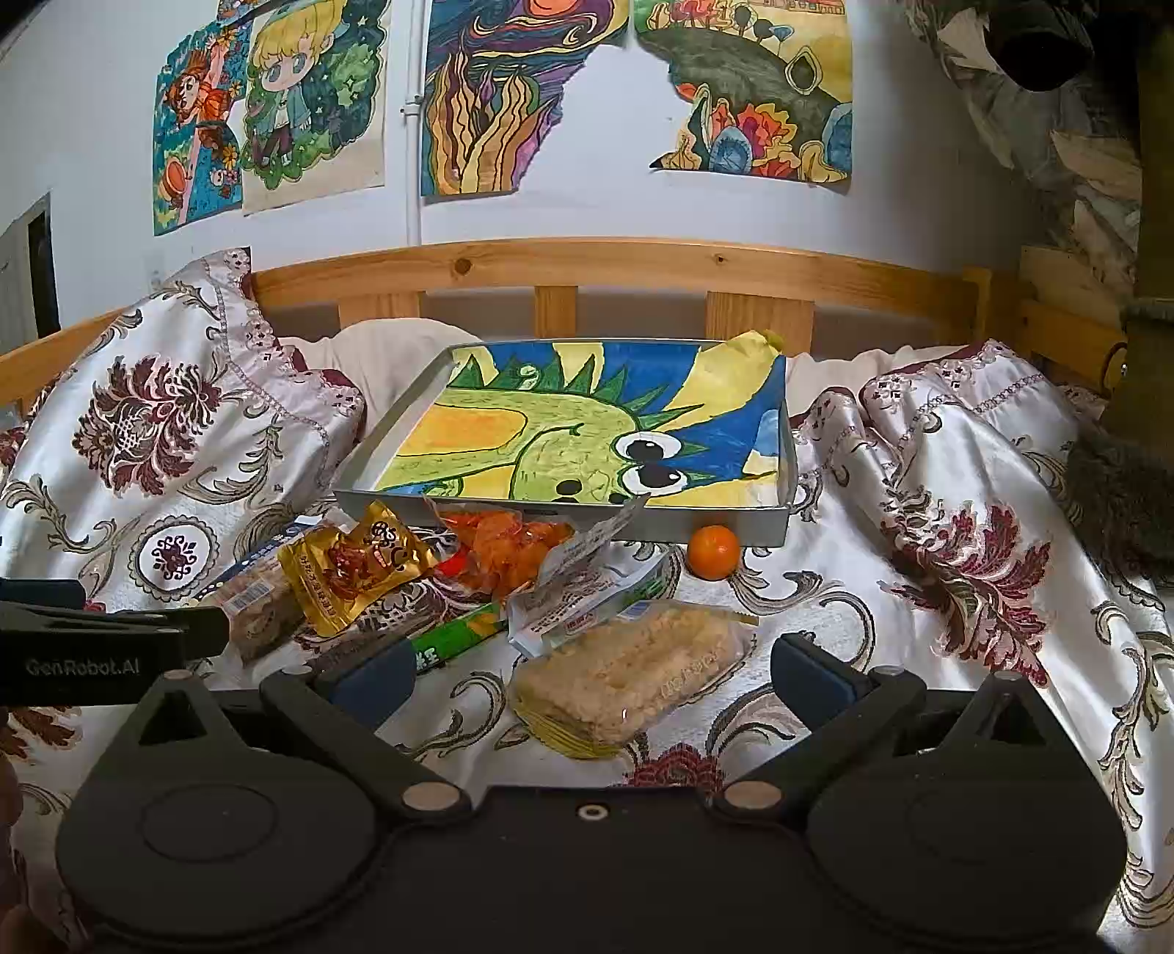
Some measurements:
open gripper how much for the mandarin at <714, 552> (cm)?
about 3.5cm

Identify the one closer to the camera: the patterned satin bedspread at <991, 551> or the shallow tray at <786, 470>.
the patterned satin bedspread

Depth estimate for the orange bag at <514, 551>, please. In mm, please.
about 307mm

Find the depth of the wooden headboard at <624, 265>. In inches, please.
about 21.5in

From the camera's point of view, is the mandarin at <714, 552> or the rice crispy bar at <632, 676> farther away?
the mandarin

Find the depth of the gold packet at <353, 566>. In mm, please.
about 328mm

